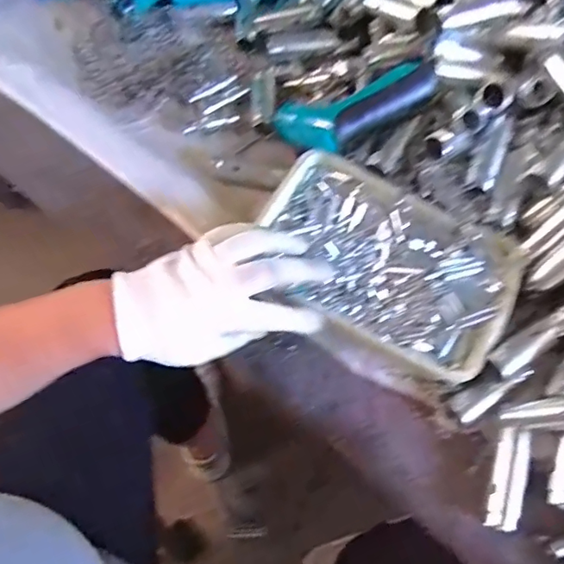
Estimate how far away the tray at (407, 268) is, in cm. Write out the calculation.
Edges: (258, 216), (502, 335)
Real size ≈ 22.4 cm
Size in the image = sqrt((502 - 258)^2 + (335 - 216)^2) = 271 px
Focal length ≈ 510 px
Depth = focal length * real size / size in the image = 510 * 22.4 / 271 = 42.2 cm
